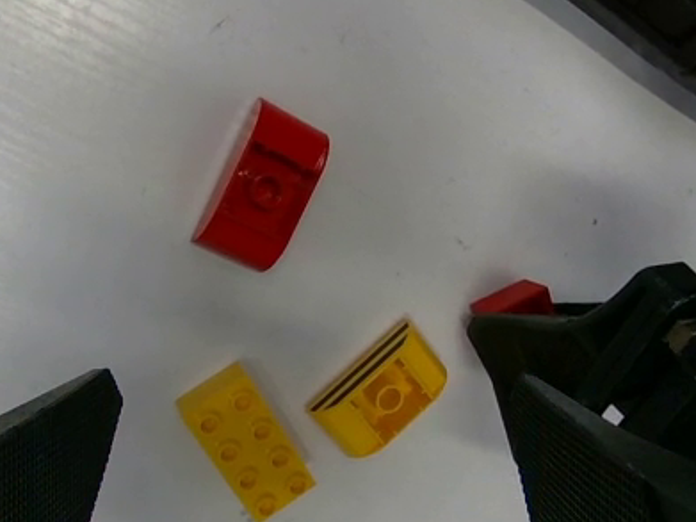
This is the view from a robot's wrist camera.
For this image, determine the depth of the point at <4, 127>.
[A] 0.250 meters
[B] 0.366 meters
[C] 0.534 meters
A
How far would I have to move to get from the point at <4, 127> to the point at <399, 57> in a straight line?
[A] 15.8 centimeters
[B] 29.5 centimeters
A
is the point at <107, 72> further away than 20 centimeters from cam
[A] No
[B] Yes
B
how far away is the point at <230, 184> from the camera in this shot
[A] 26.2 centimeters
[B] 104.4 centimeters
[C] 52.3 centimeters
A
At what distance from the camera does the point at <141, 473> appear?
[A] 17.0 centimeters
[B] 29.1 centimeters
B
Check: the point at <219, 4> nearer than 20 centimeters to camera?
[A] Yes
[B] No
B
